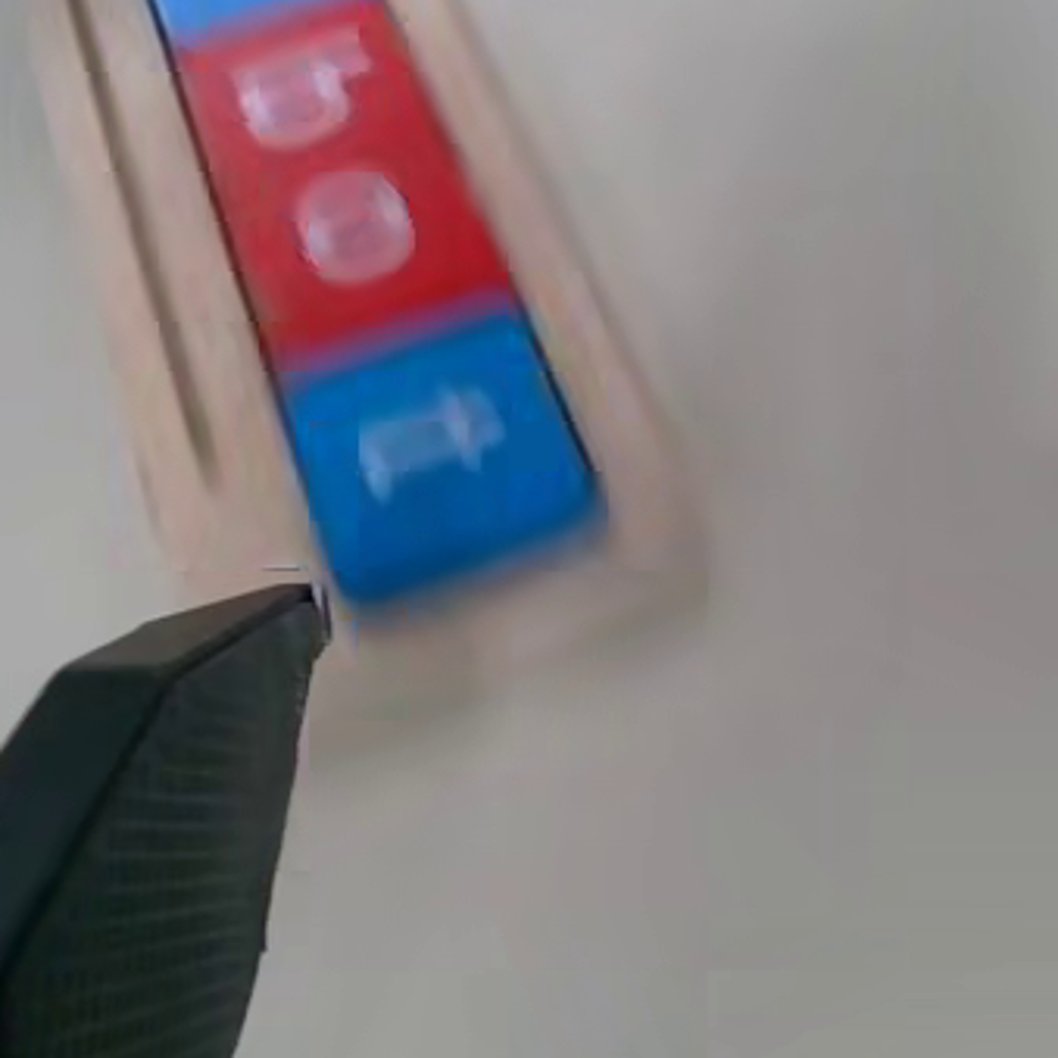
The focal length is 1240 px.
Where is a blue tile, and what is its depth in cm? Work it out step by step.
Position in the image: (441, 460)
Edges: (309, 500), (567, 416)
Apparent size = √((567 - 309)² + (500 - 416)²) = 271 px
True size ≈ 3.3 cm
Distance = focal length × true size / apparent size = 1240 × 3.3 / 271 = 15.1 cm
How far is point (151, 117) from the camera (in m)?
0.18
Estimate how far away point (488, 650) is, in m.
0.15
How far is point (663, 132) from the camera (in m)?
0.19
